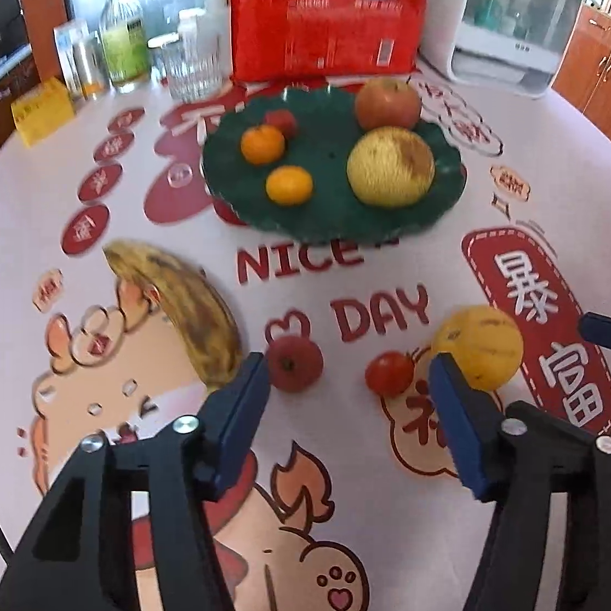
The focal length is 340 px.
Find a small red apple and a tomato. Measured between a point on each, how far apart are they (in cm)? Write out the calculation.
Small red apple: at (294, 363), depth ≈ 17.4 cm
Tomato: at (389, 373), depth ≈ 18.2 cm
Offset across the image ≈ 5.2 cm
Depth offset = 18.2 - 17.4 = 0.8 cm
Total distance = √(offset across the image² + depth offset²) = √(5.2² + 0.8²) = 5.3 cm
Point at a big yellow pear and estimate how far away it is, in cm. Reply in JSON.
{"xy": [390, 167], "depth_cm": 23.5}
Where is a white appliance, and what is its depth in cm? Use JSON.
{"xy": [501, 8], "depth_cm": 36.6}
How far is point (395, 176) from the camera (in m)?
0.24
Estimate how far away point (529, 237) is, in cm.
29.0
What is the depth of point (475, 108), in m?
0.43
